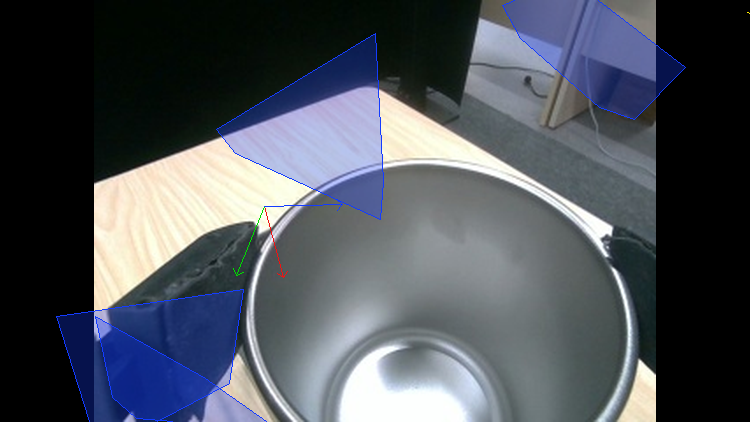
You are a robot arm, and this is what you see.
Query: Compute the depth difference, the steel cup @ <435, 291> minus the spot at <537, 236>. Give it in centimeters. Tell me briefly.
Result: Close to 2.5 centimetres.
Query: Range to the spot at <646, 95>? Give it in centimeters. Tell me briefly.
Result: Close to 155.6 centimetres.
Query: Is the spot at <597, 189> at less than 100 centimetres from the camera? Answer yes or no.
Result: no
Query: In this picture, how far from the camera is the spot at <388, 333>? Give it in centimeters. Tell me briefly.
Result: The depth is 12.9 centimetres.
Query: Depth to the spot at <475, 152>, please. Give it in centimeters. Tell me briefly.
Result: It's 43.1 centimetres away.
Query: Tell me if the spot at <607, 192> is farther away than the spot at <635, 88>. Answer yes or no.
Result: no
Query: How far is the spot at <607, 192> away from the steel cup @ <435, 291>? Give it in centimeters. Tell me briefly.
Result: Just about 147.8 centimetres.
